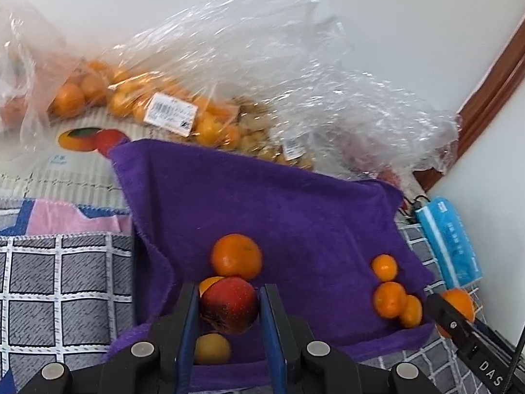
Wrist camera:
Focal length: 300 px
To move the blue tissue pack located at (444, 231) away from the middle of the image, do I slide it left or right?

Right

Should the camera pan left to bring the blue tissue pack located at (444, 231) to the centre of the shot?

No

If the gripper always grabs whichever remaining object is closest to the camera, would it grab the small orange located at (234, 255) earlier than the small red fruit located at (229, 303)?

No

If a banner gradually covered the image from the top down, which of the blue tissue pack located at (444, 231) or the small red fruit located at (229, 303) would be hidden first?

The blue tissue pack

